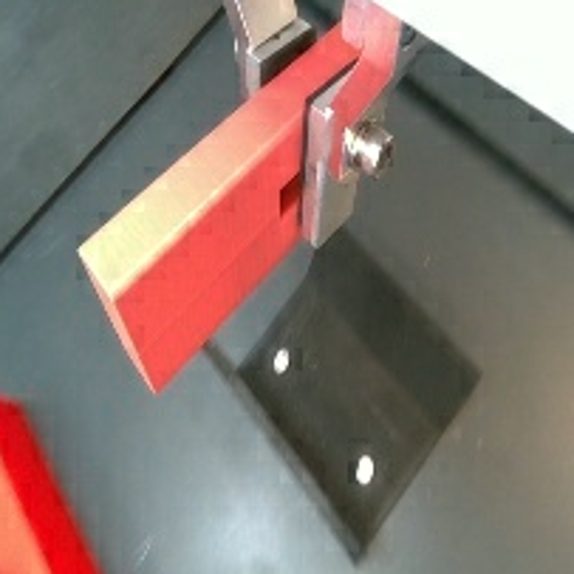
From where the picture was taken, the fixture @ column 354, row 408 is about 291 millimetres away.
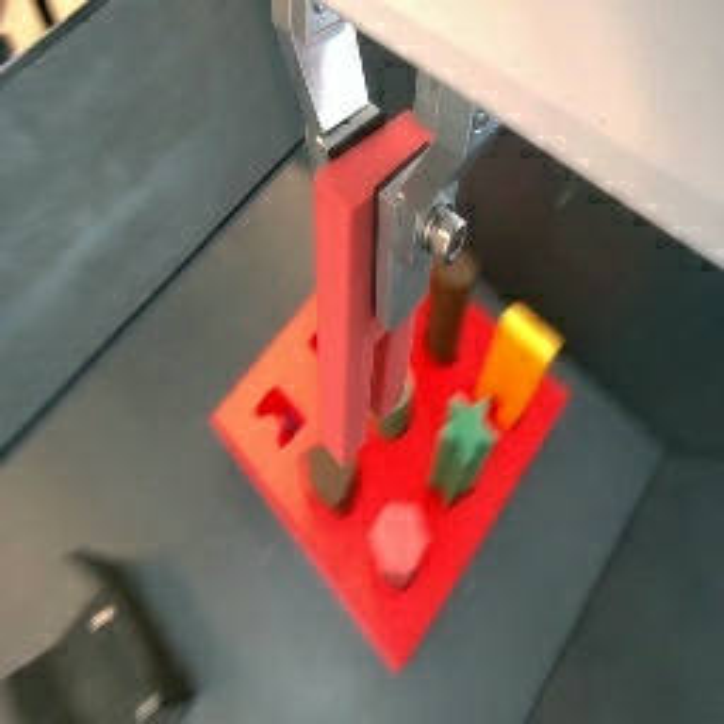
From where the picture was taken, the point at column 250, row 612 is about 399 millimetres away.
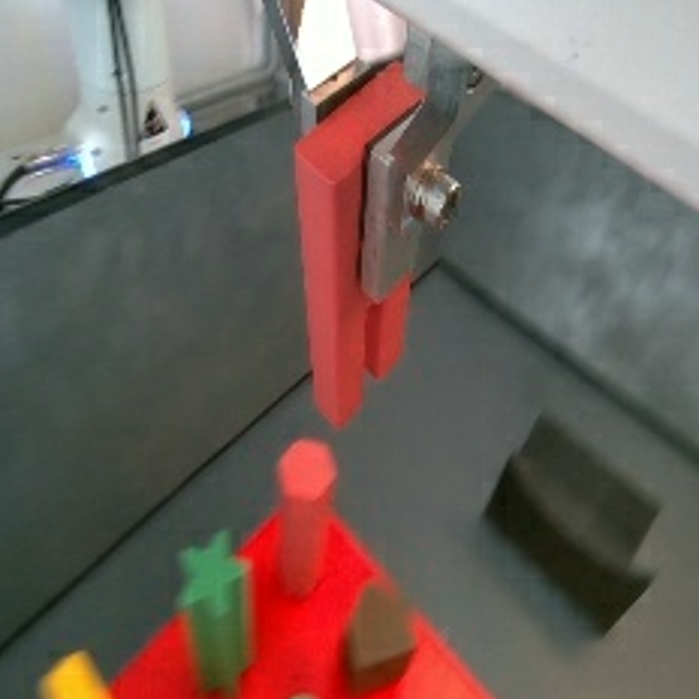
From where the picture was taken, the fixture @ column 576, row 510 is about 467 millimetres away.
